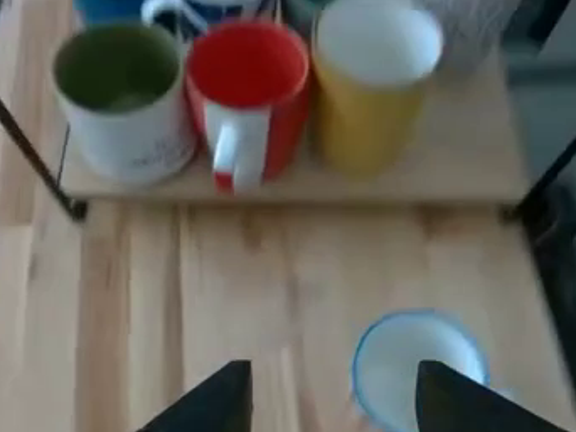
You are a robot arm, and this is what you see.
Is the red-and-white mug inside a full-height crop that spans from the image's left edge to the gripper?
1: no 2: yes
2

To push the low wooden board at pixel (458,167) off the farther of the photo's left and right edges, which side of it do I poke, left or right?
1: left 2: right
2

Which way, left or right, should the robot turn its wrist to bring the low wooden board at pixel (458,167) to the middle of the picture?
1: left 2: right
2

